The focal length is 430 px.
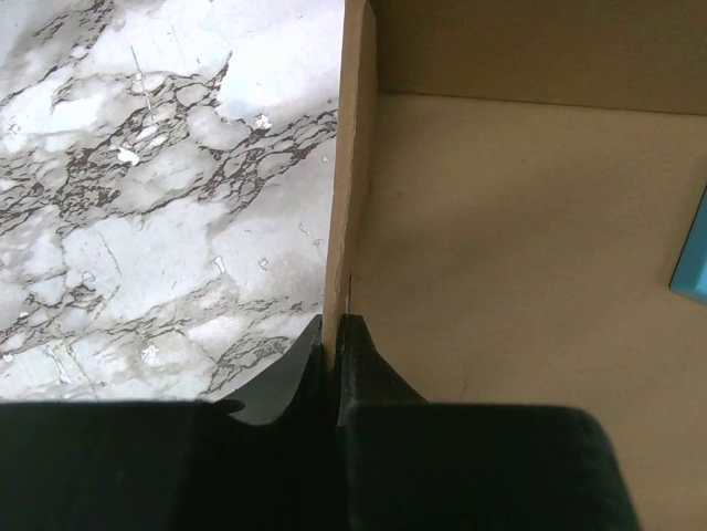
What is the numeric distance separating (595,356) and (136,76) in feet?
0.703

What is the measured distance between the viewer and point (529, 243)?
168 mm

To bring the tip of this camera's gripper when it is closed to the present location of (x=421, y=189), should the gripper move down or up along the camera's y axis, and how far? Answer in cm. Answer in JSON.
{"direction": "up", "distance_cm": 5.0}

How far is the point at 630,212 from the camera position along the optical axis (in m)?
0.168

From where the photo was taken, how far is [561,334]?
16.8cm

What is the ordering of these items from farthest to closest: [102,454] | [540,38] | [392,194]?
[392,194]
[540,38]
[102,454]

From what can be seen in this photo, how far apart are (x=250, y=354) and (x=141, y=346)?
4.3 cm

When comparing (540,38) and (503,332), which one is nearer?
(540,38)

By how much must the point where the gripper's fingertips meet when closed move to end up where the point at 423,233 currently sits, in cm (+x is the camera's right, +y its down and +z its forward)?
(3.3, -3.3, 1.8)

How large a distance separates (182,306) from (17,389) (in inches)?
2.82

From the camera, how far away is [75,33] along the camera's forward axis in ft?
0.568

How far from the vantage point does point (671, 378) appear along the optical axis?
0.553 ft

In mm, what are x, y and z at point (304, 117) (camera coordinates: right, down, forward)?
(-22, -62, 175)

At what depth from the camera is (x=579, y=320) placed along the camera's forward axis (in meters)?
0.168

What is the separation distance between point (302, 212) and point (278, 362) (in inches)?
3.36

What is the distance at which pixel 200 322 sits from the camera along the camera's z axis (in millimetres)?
170

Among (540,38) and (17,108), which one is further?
(17,108)

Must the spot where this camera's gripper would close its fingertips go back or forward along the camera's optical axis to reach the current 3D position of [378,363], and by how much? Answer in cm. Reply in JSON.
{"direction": "back", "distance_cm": 5.0}

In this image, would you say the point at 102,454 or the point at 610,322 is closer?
the point at 102,454

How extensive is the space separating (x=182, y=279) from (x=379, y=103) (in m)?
0.103

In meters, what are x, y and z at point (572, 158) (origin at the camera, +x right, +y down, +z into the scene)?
(0.084, -0.044, 0.168)

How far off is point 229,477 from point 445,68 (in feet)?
0.478

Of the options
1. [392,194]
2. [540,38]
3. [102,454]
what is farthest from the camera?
[392,194]

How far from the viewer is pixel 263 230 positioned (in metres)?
0.172

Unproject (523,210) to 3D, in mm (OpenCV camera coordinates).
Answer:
(64, -24, 168)

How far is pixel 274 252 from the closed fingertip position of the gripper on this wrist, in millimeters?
43

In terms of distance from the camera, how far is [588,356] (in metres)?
0.168
